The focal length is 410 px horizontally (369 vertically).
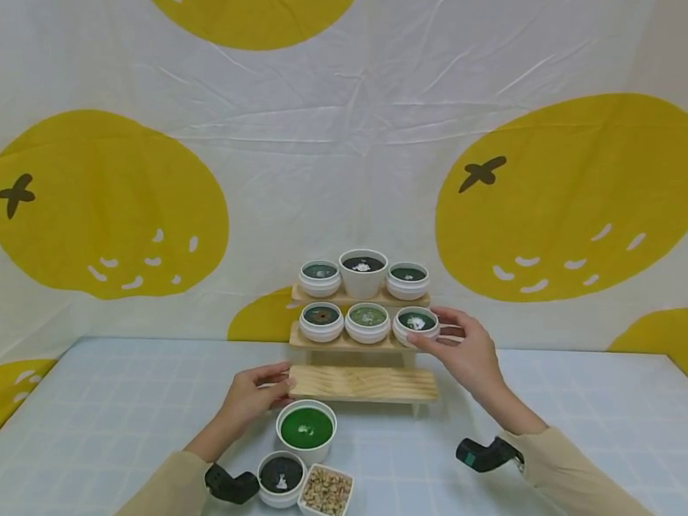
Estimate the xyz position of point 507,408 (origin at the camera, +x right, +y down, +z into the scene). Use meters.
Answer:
(0.174, 0.180, 0.459)

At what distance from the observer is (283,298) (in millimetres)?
660

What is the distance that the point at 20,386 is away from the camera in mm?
574

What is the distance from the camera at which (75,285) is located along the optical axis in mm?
608

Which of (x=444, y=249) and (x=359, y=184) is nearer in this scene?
(x=359, y=184)

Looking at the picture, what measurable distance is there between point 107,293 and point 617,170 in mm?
748

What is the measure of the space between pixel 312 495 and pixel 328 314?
0.234 m

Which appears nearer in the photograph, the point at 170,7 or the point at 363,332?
the point at 170,7

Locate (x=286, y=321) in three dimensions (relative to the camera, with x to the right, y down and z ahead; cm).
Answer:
(-10.0, 11.9, 68.8)

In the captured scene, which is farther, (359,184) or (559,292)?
(559,292)

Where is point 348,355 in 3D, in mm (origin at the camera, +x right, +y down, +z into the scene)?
(5, 181, 686)

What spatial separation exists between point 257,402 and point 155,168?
1.170 feet

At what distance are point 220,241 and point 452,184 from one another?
1.108 ft

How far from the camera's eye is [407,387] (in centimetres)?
56.6

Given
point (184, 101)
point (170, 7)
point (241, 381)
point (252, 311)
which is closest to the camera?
point (170, 7)

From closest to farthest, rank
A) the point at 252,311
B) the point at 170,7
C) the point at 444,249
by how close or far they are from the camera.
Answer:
the point at 170,7 < the point at 444,249 < the point at 252,311

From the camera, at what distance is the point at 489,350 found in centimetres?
50.4

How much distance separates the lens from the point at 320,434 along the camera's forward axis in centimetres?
50.6

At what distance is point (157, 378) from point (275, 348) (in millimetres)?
197

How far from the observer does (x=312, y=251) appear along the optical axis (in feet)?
1.987

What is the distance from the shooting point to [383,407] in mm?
601

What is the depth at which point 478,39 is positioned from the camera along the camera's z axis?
0.442m

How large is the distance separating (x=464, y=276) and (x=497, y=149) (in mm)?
211
